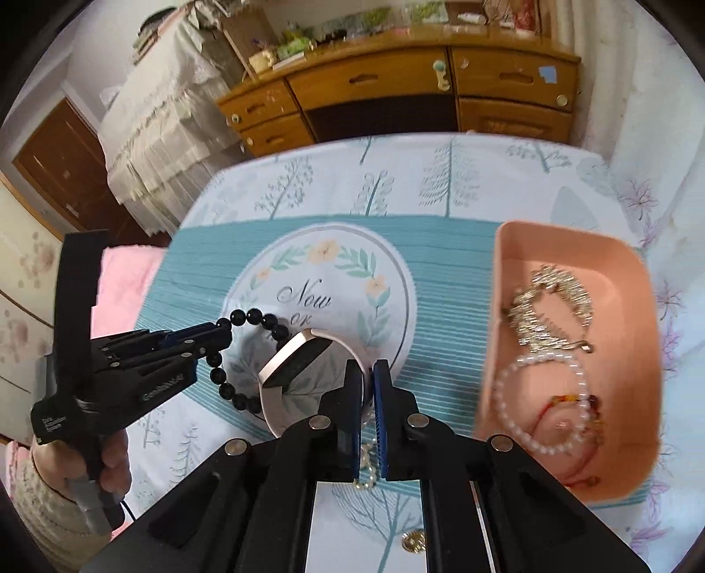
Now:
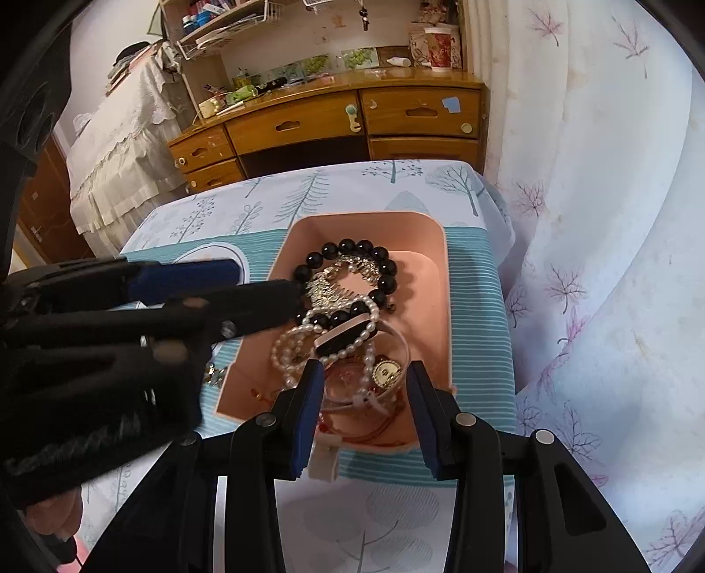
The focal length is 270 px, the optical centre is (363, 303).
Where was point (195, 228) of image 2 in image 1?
[295, 200]
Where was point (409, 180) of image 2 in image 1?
[562, 173]
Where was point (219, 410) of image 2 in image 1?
hidden
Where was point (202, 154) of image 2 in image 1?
[260, 110]
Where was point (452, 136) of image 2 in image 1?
[546, 107]
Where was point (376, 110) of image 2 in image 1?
[467, 70]
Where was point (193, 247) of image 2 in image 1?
[300, 225]
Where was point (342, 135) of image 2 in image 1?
[426, 93]
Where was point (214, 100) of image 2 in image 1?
[267, 53]
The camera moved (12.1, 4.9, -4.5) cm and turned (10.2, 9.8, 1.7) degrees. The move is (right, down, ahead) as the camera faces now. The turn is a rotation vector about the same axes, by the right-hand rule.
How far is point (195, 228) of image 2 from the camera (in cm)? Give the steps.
In image 1: (295, 200)
Lens distortion: too large to triangulate
Depth by eye ≈ 35.1 cm
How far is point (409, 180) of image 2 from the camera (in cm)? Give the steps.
In image 1: (562, 173)
Lens distortion: too large to triangulate
Depth by eye ≈ 32.0 cm
